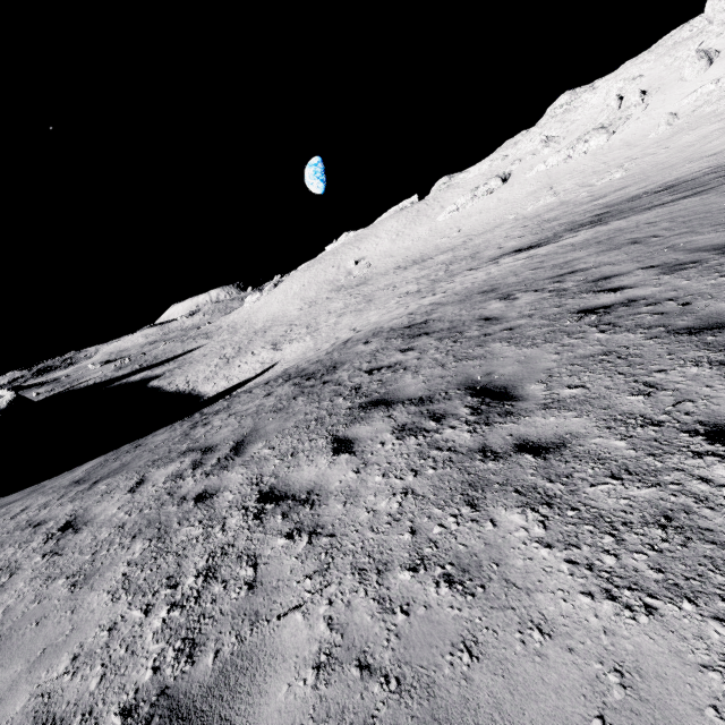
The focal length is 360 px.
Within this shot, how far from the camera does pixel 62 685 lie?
263cm

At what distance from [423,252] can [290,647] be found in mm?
60639

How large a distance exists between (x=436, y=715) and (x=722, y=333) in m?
4.47

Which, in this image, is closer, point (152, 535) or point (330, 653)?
point (330, 653)

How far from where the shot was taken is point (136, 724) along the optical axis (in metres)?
2.15

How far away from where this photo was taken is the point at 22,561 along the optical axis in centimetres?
505

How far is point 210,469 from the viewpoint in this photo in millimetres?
5641

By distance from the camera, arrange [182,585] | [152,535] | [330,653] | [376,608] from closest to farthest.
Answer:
[330,653], [376,608], [182,585], [152,535]

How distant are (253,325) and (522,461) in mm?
75569

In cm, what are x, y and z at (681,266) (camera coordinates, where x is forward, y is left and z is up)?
(642, -565, 170)

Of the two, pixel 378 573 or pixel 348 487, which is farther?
pixel 348 487

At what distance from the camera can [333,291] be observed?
64.8 meters

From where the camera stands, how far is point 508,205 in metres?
52.9

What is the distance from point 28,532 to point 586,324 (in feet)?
32.2

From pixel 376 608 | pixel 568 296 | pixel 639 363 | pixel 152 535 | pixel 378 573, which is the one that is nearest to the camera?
pixel 376 608

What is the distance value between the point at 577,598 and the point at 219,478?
4565mm

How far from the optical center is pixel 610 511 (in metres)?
2.32

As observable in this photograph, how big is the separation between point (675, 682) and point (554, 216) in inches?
1643

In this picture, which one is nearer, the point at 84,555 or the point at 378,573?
the point at 378,573

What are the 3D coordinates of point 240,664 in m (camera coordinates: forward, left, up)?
(2.26, 0.76, -1.88)

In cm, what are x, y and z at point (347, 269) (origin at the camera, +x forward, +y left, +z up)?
(7150, 302, 1843)

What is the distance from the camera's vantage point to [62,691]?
2.58m

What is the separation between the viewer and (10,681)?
9.38 ft
